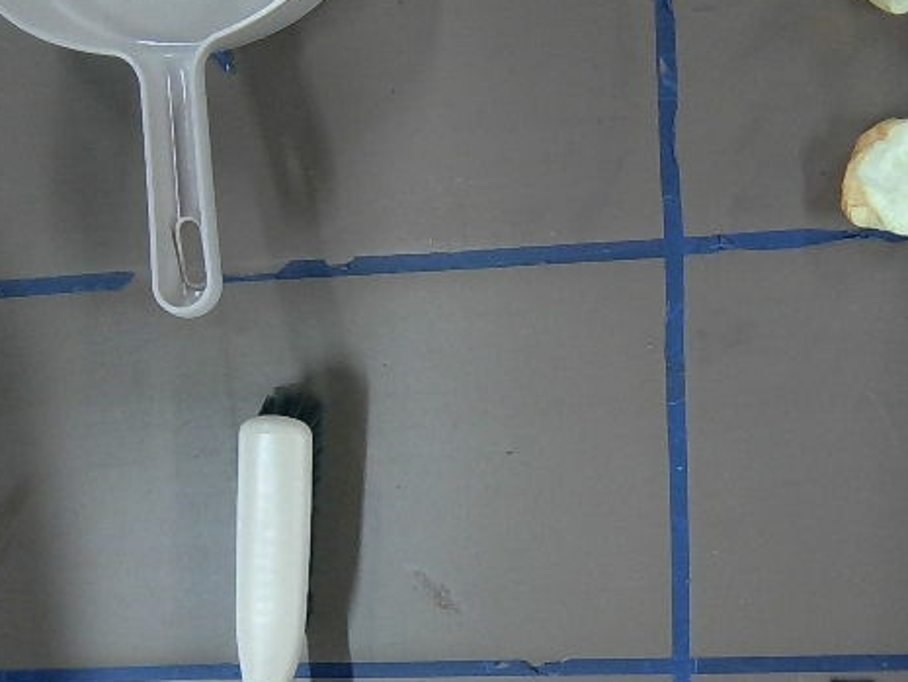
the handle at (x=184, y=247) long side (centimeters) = 13.3
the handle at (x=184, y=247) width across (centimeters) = 2.9
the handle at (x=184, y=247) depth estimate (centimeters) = 43.5
